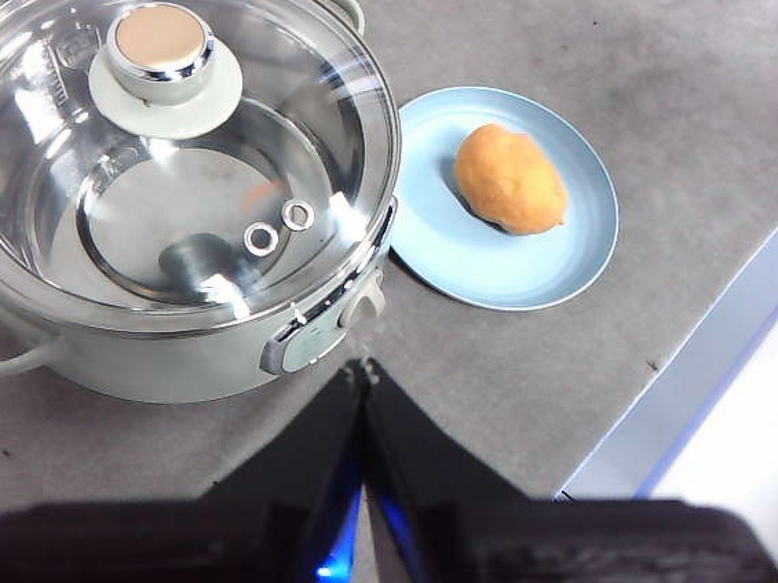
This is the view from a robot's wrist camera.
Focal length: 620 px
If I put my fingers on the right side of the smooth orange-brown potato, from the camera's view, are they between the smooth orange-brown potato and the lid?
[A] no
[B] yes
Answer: A
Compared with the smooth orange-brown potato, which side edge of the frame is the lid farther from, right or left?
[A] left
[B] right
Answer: B
